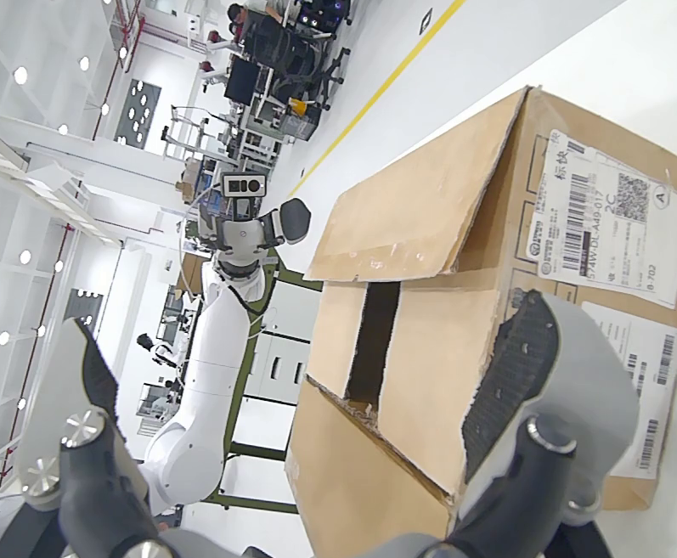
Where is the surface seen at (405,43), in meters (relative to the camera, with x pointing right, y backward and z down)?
(0.410, -2.607, -1.496)

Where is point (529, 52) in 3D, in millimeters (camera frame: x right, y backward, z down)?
(673, -1463, -807)

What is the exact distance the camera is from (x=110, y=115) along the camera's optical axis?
6.159 metres

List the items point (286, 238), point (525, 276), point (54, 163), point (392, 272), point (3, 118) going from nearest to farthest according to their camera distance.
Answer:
point (525, 276) → point (392, 272) → point (286, 238) → point (3, 118) → point (54, 163)

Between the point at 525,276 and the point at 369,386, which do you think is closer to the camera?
the point at 525,276

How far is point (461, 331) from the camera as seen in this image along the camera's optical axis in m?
0.246

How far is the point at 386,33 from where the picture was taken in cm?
306.9

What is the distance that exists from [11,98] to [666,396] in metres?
6.676

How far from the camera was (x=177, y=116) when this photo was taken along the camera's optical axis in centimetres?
602.7

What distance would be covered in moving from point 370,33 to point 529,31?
7.594ft

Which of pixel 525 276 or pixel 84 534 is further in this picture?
pixel 525 276

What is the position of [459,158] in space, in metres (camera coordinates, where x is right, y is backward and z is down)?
(0.076, -0.268, -0.078)

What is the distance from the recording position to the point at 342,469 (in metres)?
0.330

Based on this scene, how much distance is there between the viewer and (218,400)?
0.611 metres

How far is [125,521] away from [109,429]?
22 mm

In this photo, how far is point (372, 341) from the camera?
1.266 feet

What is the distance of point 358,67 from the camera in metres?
3.519

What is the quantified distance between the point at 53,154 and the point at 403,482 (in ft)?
21.952

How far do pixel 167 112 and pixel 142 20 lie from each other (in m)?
1.461

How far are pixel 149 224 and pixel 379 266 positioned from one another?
284.80 inches

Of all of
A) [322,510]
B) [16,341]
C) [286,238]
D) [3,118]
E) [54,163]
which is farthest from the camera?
[16,341]

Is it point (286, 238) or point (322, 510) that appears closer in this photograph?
point (322, 510)

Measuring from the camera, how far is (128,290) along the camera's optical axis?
6.413 meters
